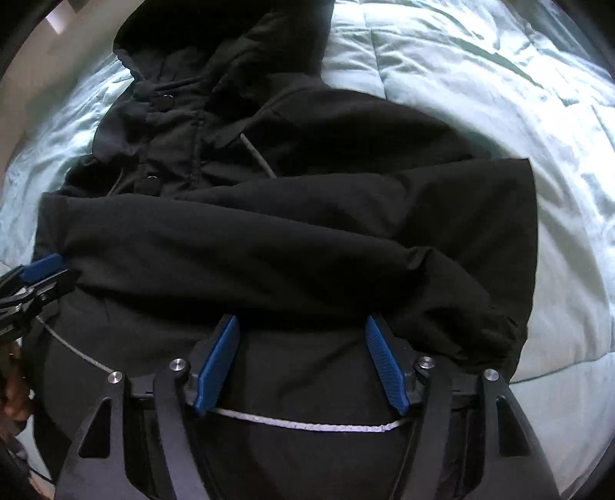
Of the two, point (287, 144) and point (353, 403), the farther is point (287, 144).
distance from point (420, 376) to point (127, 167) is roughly 0.22 metres
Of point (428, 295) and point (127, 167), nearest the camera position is point (428, 295).
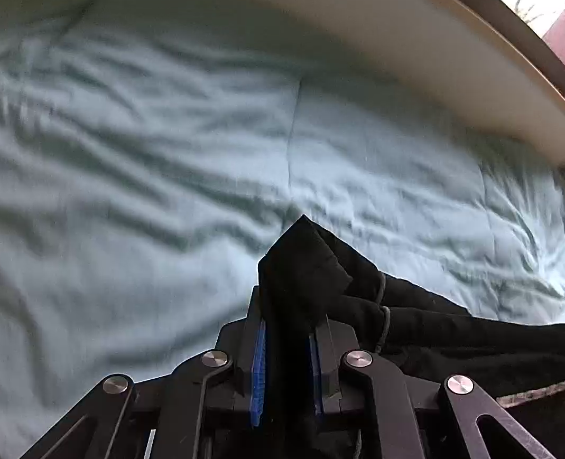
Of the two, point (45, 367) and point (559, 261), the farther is point (559, 261).
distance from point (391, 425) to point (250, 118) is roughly 0.37 metres
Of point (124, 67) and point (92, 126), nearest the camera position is point (92, 126).
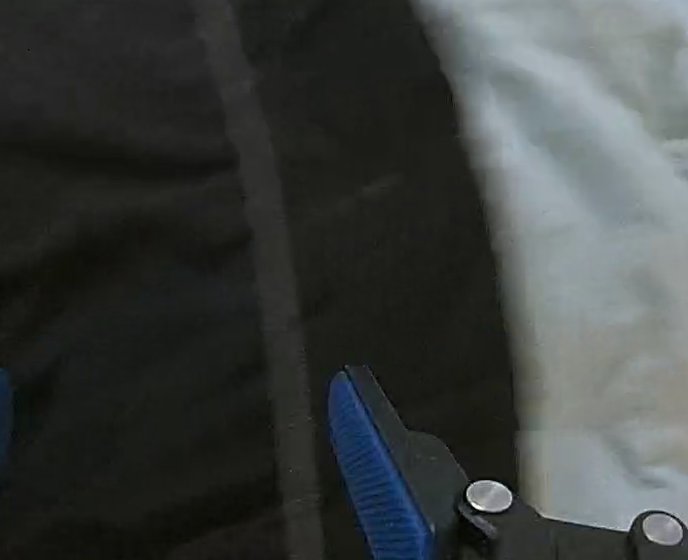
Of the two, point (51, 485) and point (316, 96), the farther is point (316, 96).
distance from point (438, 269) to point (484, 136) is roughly 0.10 metres
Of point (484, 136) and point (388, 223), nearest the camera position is point (388, 223).
